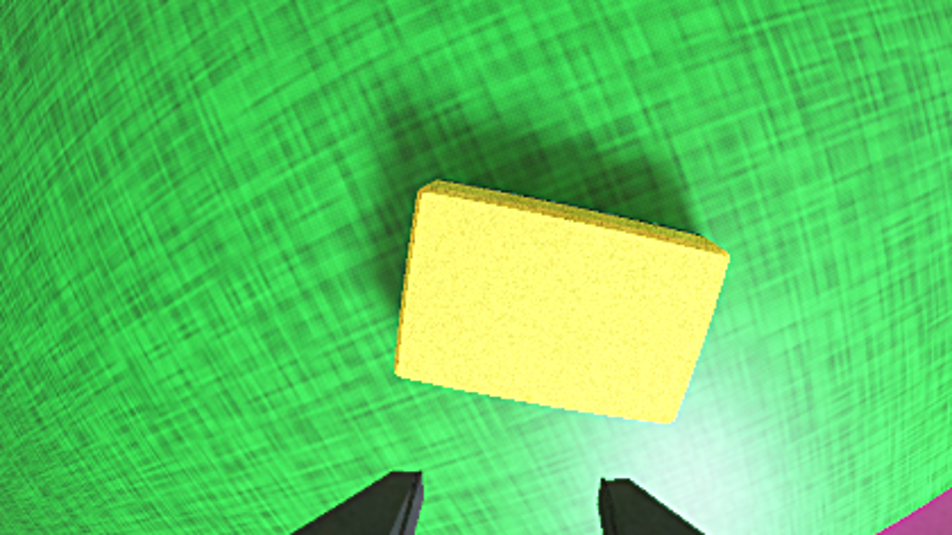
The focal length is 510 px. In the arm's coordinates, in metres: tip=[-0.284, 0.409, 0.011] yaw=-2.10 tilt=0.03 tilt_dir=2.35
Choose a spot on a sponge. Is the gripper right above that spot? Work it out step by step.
Sponge: at (554, 302)
Going straight down, the gripper lands at: (519, 314)
Error right in the picture ≈ 0.012 m
Error up in the picture ≈ 0.005 m
Picture right, in the arm's axes = (cos(yaw), sin(yaw)) = (cos(-2.10), sin(-2.10)) = (-0.505, -0.863)
Picture up, in the arm's axes = (-sin(yaw), cos(yaw)) = (0.863, -0.505)
Move = error right × picture right + error up × picture up = 0.012 × (-0.505, -0.863) + 0.005 × (0.863, -0.505) = (-0.002, -0.013) m
Target = tip + move = (-0.284, 0.409) + (-0.002, -0.013) = (-0.286, 0.396) m
Distance to move = √((-0.002)² + (-0.013)²) = 0.013 m
Lined up (within 0.02 m)? 0.013 < 0.02, so yes
